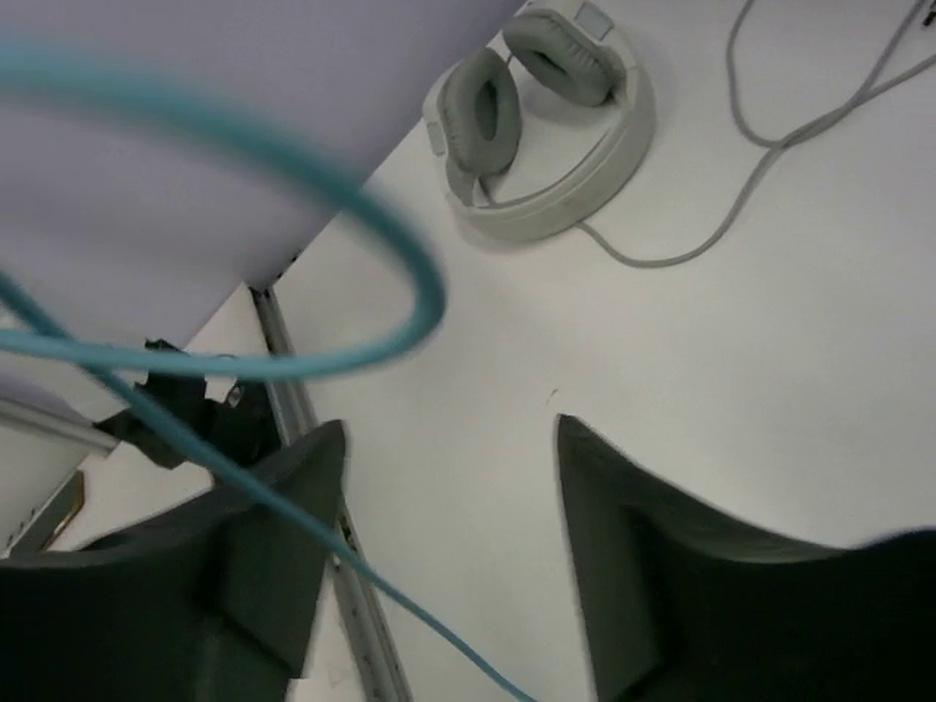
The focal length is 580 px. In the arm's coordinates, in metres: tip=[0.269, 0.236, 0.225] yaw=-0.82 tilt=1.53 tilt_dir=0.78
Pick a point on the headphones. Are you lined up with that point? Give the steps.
Headphones: pixel (566, 43)
Where the gripper would land if it went straight down: (697, 595)
Offset right in the picture ≈ 0.023 m, ignoring height (the point only appears left of the landing spot because of the viewpoint)
Offset up in the picture ≈ 0.370 m
Picture right, in the arm's axes = (cos(yaw), sin(yaw)) = (cos(-0.82), sin(-0.82)) = (0.682, -0.731)
Picture up, in the arm's axes = (-sin(yaw), cos(yaw)) = (0.731, 0.682)
Move = offset right × picture right + offset up × picture up = 0.023 × (0.682, -0.731) + 0.370 × (0.731, 0.682) = (0.286, 0.236) m
Target = tip + move = (0.269, 0.236) + (0.286, 0.236) = (0.555, 0.472) m
Length of the move = √(0.286² + 0.236²) = 0.371 m
Lined up (within 0.02 m)? 0.371 ≥ 0.02, so no
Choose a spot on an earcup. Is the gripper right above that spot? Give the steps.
Earcup: pixel (478, 101)
Where the gripper would land if it went straight down: (697, 595)
Offset right in the picture ≈ -0.065 m
Offset up in the picture ≈ 0.396 m
Picture right, in the arm's axes = (cos(yaw), sin(yaw)) = (cos(-0.82), sin(-0.82)) = (0.682, -0.731)
Picture up, in the arm's axes = (-sin(yaw), cos(yaw)) = (0.731, 0.682)
Move = offset right × picture right + offset up × picture up = -0.065 × (0.682, -0.731) + 0.396 × (0.731, 0.682) = (0.245, 0.318) m
Target = tip + move = (0.269, 0.236) + (0.245, 0.318) = (0.514, 0.554) m
Length of the move = √(0.245² + 0.318²) = 0.401 m
Lined up (within 0.02 m)? 0.401 ≥ 0.02, so no
